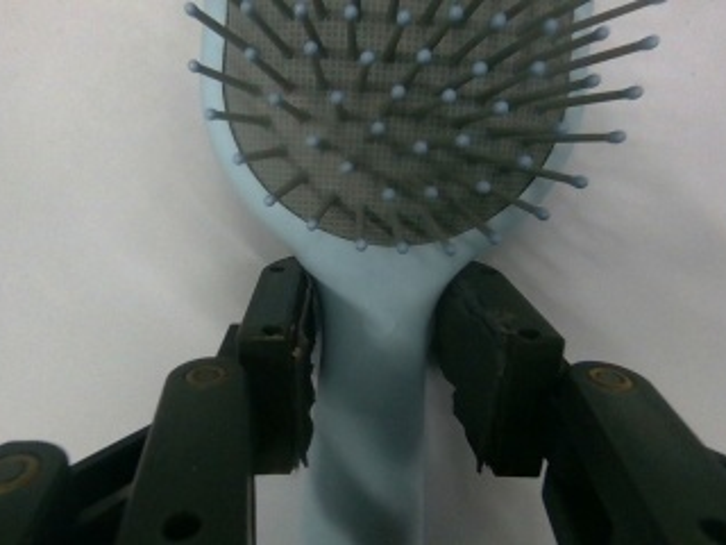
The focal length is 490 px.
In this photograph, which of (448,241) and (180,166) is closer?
(448,241)

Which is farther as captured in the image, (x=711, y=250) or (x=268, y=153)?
(x=711, y=250)

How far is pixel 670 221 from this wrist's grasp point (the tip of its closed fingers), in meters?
0.070

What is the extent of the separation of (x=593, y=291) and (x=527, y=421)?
0.052 meters

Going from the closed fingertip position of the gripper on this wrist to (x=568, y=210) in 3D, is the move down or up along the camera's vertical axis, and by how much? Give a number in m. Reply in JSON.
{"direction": "up", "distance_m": 0.022}

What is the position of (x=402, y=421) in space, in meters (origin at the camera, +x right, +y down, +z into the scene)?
(0.007, 0.027, 0.091)

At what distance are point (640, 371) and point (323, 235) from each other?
84 mm

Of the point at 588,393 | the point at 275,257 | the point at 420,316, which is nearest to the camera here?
the point at 588,393

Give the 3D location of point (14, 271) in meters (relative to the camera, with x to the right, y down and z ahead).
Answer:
(-0.079, 0.000, 0.105)

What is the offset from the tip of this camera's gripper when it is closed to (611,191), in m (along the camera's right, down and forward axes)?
(0.054, -0.026, 0.000)

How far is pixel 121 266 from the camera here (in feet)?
0.351

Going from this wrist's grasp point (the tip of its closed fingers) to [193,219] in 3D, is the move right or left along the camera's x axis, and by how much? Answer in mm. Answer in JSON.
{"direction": "left", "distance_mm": 38}

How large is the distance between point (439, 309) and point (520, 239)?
1.28 inches

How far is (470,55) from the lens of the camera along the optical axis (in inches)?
2.97

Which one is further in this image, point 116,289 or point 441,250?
point 116,289

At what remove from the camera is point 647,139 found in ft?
0.368

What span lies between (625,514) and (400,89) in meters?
0.061

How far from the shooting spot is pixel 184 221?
0.107m

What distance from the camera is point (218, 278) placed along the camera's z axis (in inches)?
4.29

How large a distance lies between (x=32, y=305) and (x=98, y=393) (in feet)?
0.083

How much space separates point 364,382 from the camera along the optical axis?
8.8cm

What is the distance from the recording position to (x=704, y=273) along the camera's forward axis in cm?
11.6

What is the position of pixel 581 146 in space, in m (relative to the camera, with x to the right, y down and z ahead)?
(0.048, -0.028, 0.111)

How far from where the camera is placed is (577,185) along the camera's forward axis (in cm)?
7.8

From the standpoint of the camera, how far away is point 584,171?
112 mm

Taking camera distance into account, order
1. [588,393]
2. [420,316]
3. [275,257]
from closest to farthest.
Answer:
[588,393]
[420,316]
[275,257]
